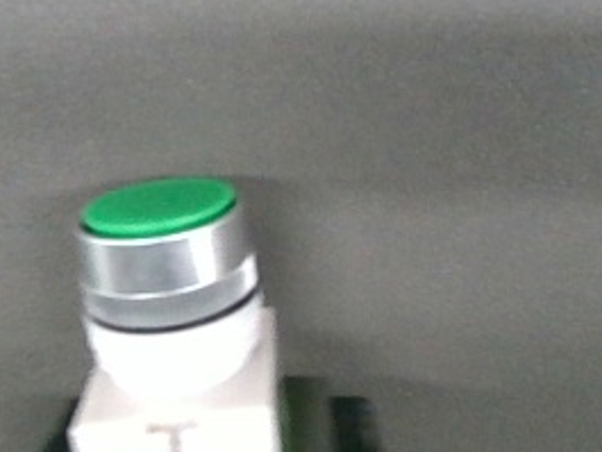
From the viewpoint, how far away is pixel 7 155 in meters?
0.155

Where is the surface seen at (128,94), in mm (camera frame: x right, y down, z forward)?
(-30, -23, 152)

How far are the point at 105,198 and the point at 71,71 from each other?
0.024 m

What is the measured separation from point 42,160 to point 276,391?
0.058m

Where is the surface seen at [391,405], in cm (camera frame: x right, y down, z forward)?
(1.7, 3.4, 17.3)

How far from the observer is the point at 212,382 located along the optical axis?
5.46 inches

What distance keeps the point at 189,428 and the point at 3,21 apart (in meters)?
0.075

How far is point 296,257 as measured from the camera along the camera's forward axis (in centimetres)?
16.3

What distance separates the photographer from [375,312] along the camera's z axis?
16.7 cm

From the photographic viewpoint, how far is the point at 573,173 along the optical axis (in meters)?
0.158

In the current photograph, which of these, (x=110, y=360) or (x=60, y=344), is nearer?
(x=110, y=360)

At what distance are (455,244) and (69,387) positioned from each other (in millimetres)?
78

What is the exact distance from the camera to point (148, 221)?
0.135m

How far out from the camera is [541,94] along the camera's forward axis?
15.3cm

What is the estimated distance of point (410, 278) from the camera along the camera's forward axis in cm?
16.4

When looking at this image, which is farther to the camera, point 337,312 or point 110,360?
point 337,312
